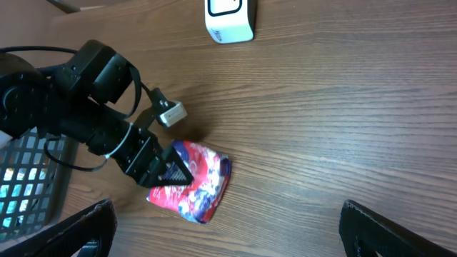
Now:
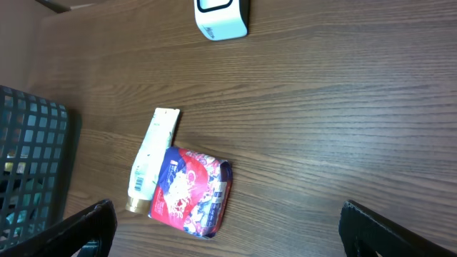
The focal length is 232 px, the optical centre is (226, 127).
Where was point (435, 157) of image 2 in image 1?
[424, 154]
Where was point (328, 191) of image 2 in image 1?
[326, 185]
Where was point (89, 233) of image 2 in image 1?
on the gripper
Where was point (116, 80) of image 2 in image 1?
hidden
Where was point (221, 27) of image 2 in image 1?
[228, 31]
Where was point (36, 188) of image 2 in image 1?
[38, 178]
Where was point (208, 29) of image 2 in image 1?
[217, 32]
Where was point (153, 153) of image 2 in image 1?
hidden
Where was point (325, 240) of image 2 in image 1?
[322, 231]
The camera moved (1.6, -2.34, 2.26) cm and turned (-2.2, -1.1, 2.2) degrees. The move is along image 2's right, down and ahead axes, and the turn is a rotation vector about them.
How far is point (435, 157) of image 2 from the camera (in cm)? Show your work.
In image 1: (424, 154)
Lens distortion: small
Corrected for the turn = (424, 154) rotated by (2.2, 1.1, -2.2) degrees = (432, 138)
Disparity in y = 138 - 157 = -19 px
Pixels from centre = 138 - 127 = 11 px
Depth = (focal length * move down - pixels from centre * move ahead) / disparity = (232 * (-2.34) - 11 * 2.26) / (-19) = (-542.88 - 24.86) / (-19) = -567.74 / (-19) = 29.9 cm
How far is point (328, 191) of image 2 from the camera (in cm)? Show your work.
In image 1: (326, 185)
Lens distortion: small
Corrected for the turn = (326, 185) rotated by (2.2, 1.1, -2.2) degrees = (332, 172)
Disparity in y = 172 - 191 = -19 px
Pixels from centre = 172 - 127 = 45 px
Depth = (focal length * move down - pixels from centre * move ahead) / disparity = (232 * (-2.34) - 45 * 2.26) / (-19) = (-542.88 - 101.7) / (-19) = -644.58 / (-19) = 33.9 cm
